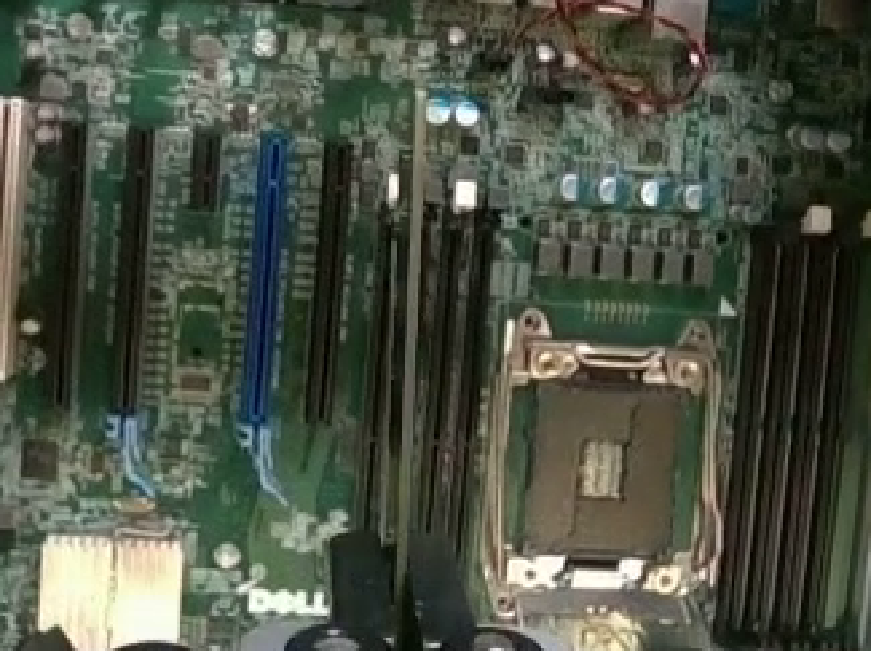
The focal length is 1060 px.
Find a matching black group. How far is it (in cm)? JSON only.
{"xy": [786, 424], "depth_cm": 35.3}
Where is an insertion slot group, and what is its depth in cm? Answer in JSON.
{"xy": [462, 376], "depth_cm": 34.3}
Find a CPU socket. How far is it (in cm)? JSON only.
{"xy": [604, 462], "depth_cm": 35.0}
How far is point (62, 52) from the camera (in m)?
0.331
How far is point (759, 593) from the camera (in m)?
0.354
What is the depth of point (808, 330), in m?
0.351
